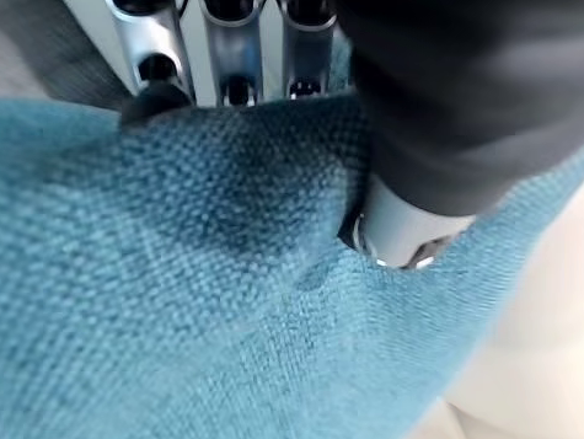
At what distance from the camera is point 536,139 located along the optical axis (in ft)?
0.20

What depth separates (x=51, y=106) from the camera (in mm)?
97

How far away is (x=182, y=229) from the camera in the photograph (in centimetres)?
8.2

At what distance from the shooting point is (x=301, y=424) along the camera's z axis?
0.13 meters

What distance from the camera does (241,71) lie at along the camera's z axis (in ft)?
0.43

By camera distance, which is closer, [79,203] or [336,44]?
[79,203]

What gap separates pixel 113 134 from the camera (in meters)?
0.08

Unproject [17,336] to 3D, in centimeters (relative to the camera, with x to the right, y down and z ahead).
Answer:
(-5.2, 2.2, 7.2)

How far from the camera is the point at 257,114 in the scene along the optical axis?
9.1 centimetres

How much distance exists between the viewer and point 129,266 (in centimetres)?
7.8

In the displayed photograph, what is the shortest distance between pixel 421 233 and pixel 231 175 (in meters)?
0.04

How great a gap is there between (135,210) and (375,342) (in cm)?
8.8

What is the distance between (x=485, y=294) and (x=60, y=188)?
0.444 feet

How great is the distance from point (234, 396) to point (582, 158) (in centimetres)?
13.5

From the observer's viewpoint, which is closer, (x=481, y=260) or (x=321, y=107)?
(x=321, y=107)

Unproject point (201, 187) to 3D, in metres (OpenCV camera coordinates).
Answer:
(-0.020, -0.007, 0.083)

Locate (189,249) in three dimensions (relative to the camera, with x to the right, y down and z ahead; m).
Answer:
(-0.022, 0.006, 0.083)

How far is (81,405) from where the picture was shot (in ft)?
0.26

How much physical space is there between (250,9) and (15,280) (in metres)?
0.10
